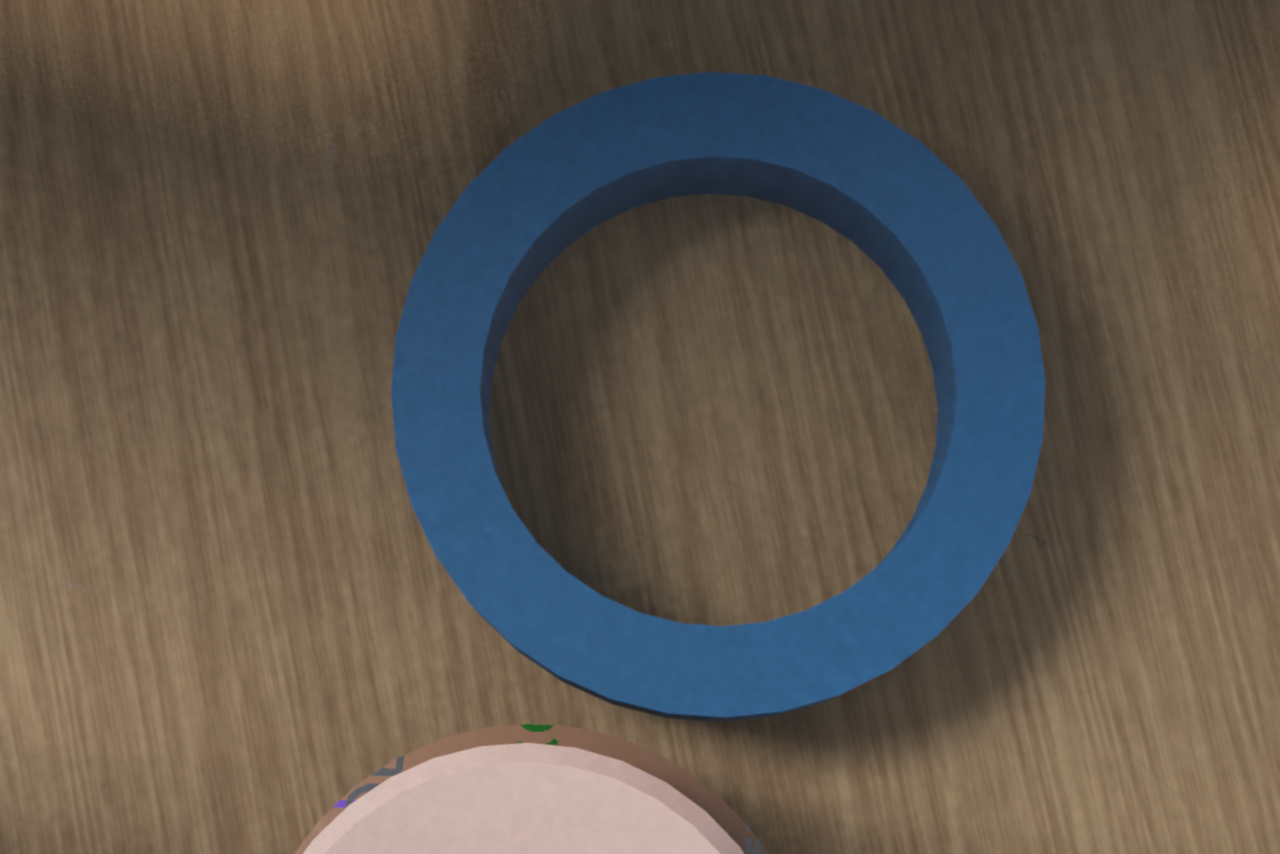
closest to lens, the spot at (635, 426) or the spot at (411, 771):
the spot at (411, 771)
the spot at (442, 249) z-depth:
38 centimeters
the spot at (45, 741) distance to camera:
39 centimeters
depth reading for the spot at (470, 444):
37 centimeters
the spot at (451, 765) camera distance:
25 centimeters
